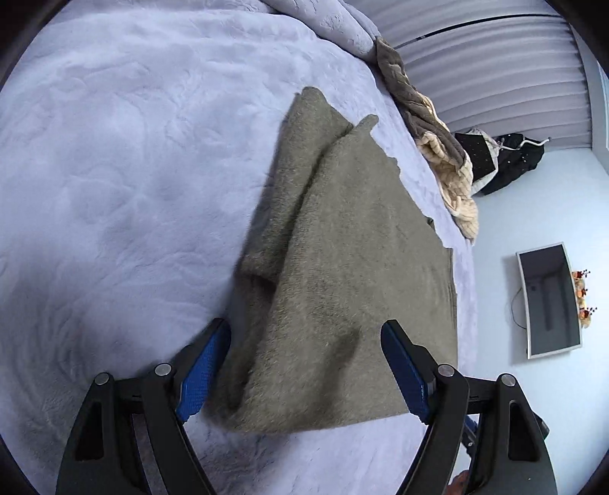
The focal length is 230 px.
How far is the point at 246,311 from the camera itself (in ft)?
0.341

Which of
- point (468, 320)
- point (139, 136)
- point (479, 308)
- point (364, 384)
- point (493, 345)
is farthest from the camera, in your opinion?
point (479, 308)

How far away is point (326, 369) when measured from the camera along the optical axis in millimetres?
111

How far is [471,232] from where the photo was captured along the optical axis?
2.508 feet

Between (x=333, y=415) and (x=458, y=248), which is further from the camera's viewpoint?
(x=458, y=248)

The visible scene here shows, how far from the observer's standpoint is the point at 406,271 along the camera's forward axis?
9.14 inches

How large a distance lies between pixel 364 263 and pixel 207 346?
4.55 inches

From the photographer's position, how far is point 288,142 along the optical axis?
0.444 ft

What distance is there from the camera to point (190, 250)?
8.8cm

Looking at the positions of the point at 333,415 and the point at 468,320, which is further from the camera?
the point at 468,320

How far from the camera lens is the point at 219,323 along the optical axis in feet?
0.294

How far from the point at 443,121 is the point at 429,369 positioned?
2.003 metres

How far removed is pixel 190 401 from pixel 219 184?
0.094 m

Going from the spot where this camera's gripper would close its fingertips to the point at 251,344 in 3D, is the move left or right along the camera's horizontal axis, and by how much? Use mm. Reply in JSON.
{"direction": "left", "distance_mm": 24}

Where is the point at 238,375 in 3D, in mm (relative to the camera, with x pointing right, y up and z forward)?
(-29, -50, 90)

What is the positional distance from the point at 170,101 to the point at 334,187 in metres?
0.114

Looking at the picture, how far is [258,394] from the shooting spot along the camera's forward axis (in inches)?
3.25

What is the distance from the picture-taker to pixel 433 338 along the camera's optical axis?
10.45 inches

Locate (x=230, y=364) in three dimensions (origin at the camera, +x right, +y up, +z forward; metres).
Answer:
(-0.033, -0.045, 0.092)

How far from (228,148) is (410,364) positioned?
0.434 feet

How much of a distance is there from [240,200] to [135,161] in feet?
0.183

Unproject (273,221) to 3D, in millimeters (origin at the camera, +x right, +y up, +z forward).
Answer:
(-16, 19, 115)

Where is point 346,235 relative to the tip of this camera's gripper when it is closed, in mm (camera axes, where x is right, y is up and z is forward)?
(26, 51, 18)

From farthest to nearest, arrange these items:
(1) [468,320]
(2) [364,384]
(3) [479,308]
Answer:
1. (3) [479,308]
2. (1) [468,320]
3. (2) [364,384]

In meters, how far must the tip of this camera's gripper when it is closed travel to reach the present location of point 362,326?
0.036

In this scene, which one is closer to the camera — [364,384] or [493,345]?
[364,384]

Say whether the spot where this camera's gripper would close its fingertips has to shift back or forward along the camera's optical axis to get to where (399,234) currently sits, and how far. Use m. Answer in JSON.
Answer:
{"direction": "forward", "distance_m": 0.108}
